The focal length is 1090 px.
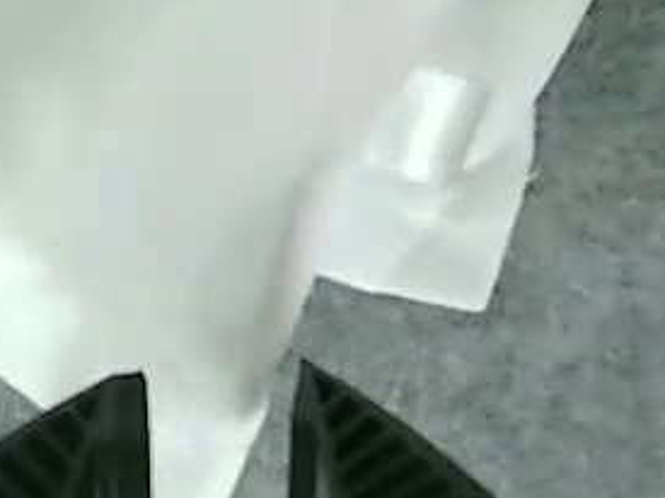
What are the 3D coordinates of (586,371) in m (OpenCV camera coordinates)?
(0.041, 0.020, 0.183)

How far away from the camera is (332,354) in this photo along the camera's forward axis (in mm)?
175

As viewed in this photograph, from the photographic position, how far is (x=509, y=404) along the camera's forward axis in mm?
184

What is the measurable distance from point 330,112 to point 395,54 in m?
0.01

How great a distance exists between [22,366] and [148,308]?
0.86 inches

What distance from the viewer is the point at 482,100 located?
158 millimetres

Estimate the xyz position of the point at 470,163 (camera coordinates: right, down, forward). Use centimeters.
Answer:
(2.0, -1.3, 16.2)

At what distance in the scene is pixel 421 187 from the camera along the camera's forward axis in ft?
0.53

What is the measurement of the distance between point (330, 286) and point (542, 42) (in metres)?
0.05

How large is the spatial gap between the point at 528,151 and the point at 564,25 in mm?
19

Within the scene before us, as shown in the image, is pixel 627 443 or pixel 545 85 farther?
pixel 627 443

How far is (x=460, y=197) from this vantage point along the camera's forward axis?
0.16 meters

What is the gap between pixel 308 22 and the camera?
15.0 centimetres

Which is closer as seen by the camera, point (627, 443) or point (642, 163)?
point (642, 163)

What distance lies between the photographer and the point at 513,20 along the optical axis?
154 mm

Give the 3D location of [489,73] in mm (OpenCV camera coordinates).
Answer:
(22, -25, 156)

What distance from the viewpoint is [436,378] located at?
0.591 feet

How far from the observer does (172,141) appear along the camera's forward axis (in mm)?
153

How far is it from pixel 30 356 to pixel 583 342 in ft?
0.29

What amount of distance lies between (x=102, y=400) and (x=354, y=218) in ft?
0.18
